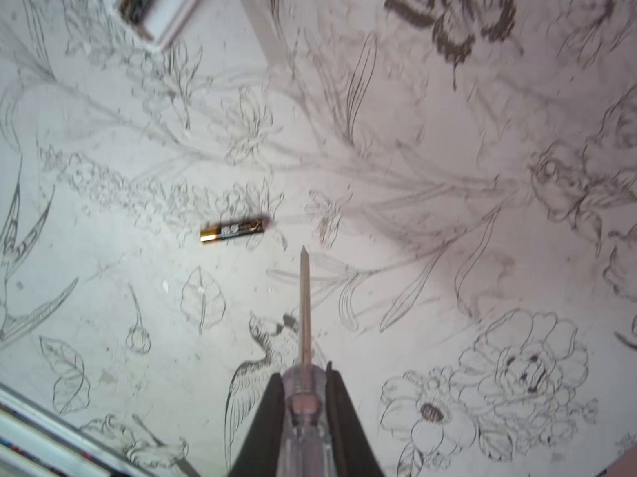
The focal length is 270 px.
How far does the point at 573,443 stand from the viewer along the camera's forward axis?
0.868 ft

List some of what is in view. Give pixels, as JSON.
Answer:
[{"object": "screwdriver", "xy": [305, 307]}]

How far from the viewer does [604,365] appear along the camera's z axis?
0.807 feet

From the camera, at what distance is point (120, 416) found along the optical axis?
0.724ft

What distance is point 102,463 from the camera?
9.07 inches

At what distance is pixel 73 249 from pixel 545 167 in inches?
13.23

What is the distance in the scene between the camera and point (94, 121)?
0.168m

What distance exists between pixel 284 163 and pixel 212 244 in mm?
74

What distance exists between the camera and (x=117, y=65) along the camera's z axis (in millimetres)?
161

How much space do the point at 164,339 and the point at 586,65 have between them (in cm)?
34.2

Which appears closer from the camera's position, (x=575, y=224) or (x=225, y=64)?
(x=225, y=64)

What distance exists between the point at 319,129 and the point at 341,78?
0.105 ft

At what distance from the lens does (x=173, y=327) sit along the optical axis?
20.6cm

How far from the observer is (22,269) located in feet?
0.609

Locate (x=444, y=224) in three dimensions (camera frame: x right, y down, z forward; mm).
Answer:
(90, -10, 204)

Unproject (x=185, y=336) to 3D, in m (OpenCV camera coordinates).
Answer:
(-0.103, 0.071, 0.209)

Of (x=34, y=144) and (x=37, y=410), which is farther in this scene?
(x=37, y=410)

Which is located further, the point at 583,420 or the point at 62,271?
the point at 583,420
